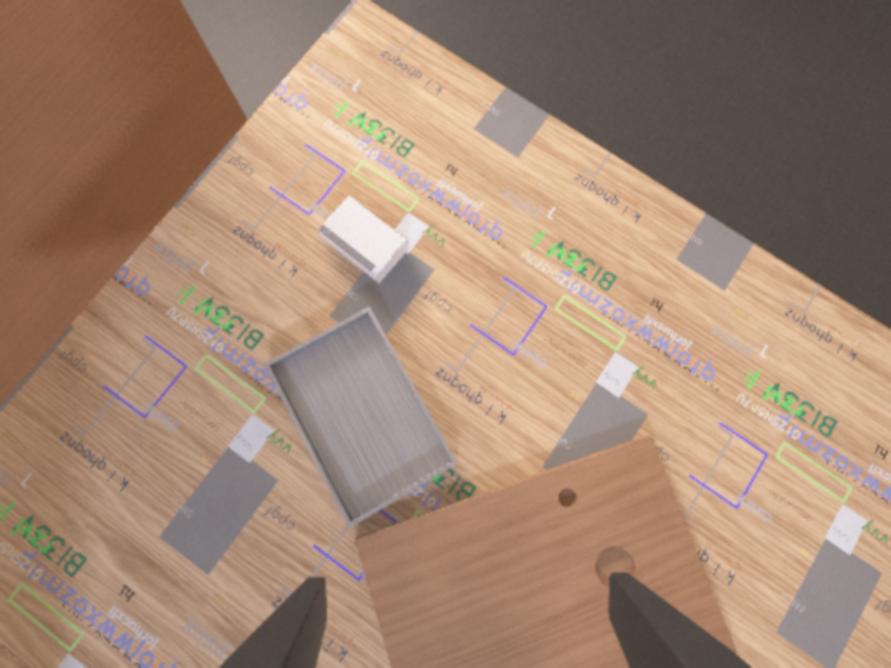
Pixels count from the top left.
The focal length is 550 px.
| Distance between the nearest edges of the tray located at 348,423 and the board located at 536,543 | 0.008 m |
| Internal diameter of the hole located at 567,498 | 0.012 m |
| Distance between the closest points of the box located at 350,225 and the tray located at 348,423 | 0.020 m |
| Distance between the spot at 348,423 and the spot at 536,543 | 0.140 m |
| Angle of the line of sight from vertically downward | 12 deg |
